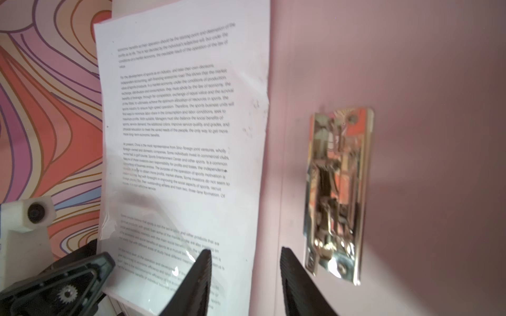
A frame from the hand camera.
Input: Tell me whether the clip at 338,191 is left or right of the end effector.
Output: right
